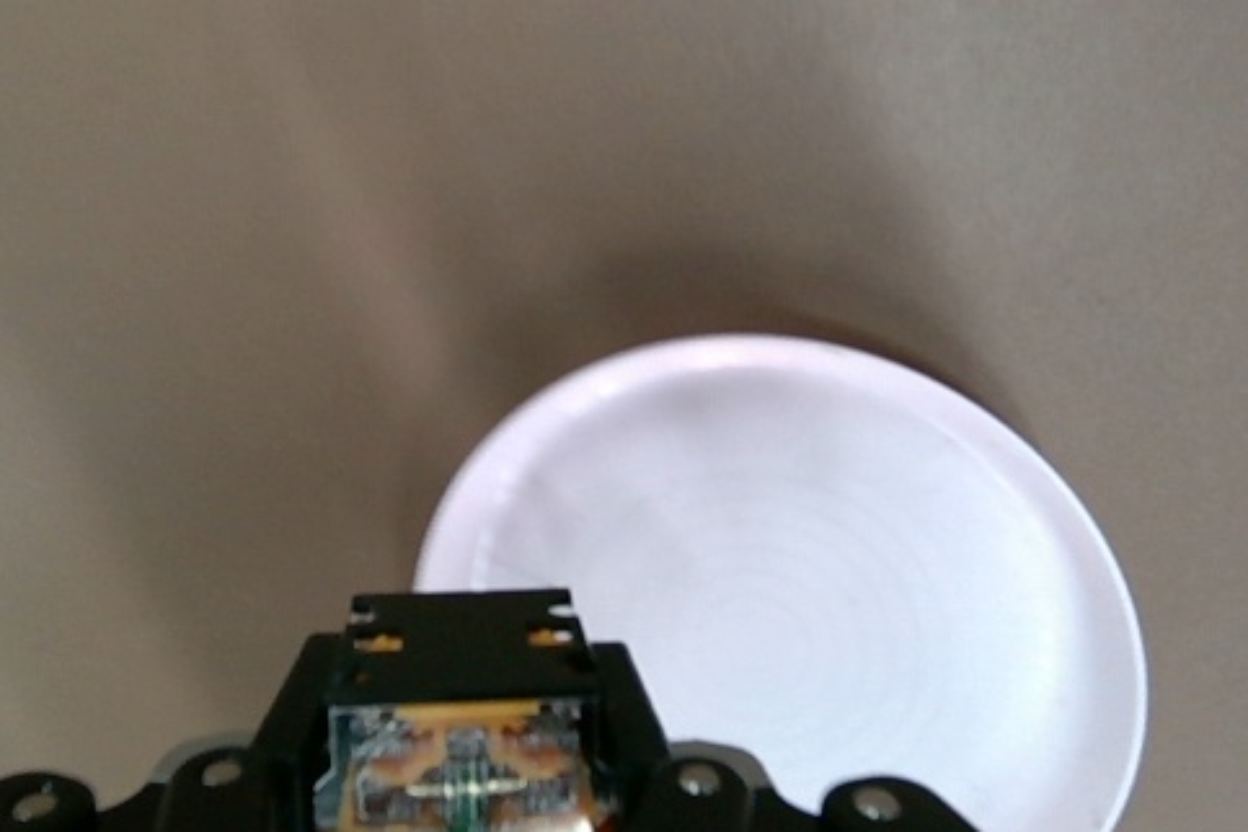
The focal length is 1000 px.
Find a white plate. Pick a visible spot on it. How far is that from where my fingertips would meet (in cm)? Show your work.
Where the fingertips would meet: pixel (478, 698), depth ≈ 16.4 cm
White plate: pixel (851, 582), depth ≈ 26.1 cm
Forward = object depth - fingertip depth = 26.1 - 16.4 = 9.7 cm
Right of the fingertips ≈ 9.1 cm
Down from the fingertips ≈ 0.5 cm
Total distance = sqrt(forward^2 + right^2 + down^2) = sqrt(9.7^2 + 9.1^2 + 0.5^2) = 13.3 cm
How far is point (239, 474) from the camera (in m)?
0.307
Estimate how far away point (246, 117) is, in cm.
28.2
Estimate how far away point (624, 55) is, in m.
0.253
